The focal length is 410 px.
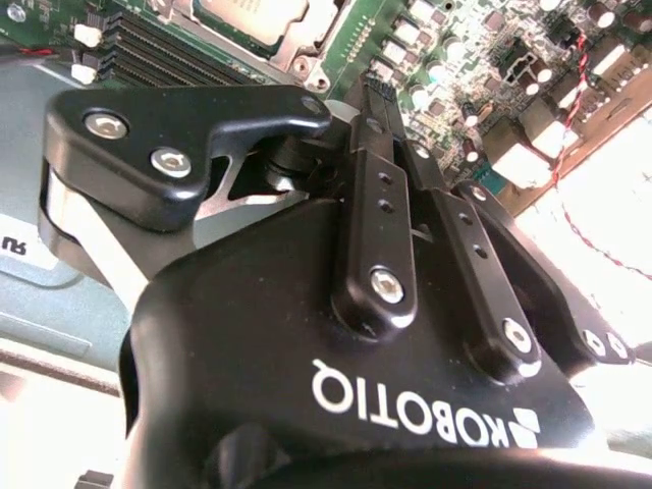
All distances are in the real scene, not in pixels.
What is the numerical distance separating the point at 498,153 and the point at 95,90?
0.180 meters

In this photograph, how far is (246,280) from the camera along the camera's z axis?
6.2 cm

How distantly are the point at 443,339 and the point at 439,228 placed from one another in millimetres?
29

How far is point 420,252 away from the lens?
0.285 feet

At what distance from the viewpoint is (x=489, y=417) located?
6.1 centimetres

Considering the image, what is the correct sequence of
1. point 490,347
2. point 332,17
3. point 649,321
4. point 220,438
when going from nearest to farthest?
point 220,438
point 490,347
point 332,17
point 649,321

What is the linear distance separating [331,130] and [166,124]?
48mm

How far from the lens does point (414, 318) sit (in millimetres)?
70

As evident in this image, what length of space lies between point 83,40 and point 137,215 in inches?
6.53

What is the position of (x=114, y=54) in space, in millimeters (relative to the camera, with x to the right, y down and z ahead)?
(-106, -95, 201)

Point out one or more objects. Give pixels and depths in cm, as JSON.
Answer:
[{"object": "cpu", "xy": [249, 15], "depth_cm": 18.0}]

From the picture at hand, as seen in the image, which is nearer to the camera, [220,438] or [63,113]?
[220,438]

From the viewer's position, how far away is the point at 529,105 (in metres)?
0.204

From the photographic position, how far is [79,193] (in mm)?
71

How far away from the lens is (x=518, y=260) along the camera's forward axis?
10.0 cm

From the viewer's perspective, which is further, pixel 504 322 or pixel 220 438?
pixel 504 322

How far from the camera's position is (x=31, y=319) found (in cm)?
13.5

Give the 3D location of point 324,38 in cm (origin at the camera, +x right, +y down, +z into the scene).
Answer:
(0.0, -9.6, 18.8)
